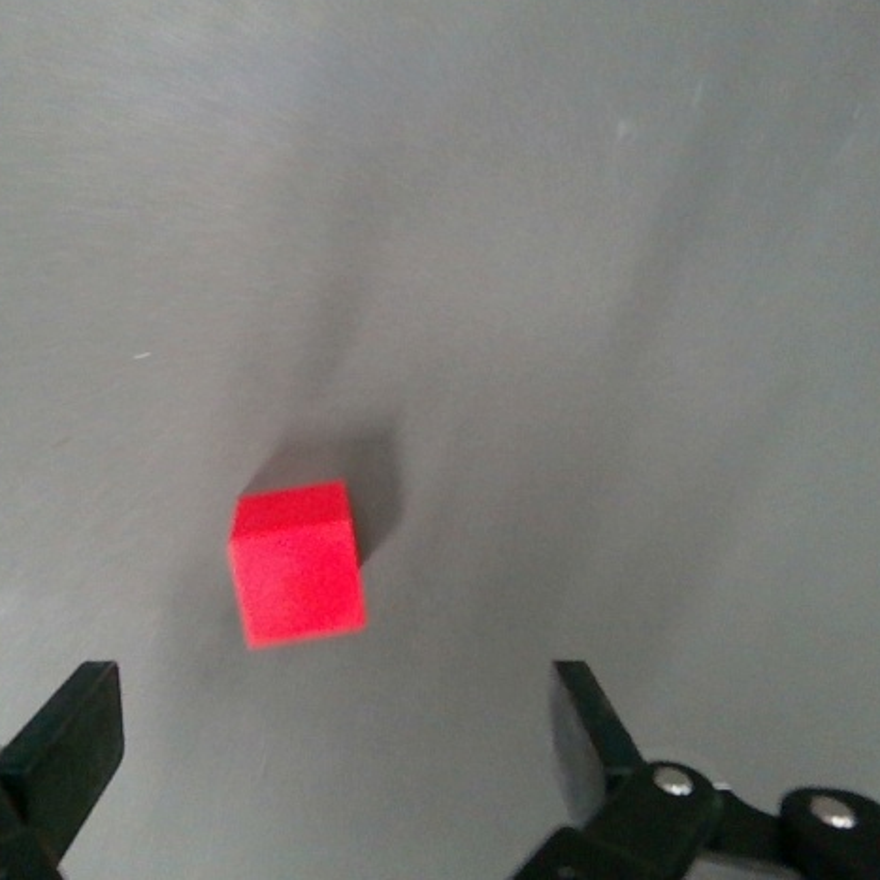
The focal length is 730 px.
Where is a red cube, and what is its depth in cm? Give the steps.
Pixel: (294, 560)
Endpoints: (234, 574), (357, 554)
Apparent size = √((357 - 234)² + (574 - 554)²) = 125 px
Real size ≈ 3.3 cm
Distance from the camera = focal length × real size / apparent size = 730 × 3.3 / 125 = 19.3 cm
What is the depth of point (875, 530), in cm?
26.4
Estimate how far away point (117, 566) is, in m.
0.239
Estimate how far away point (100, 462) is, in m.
0.229
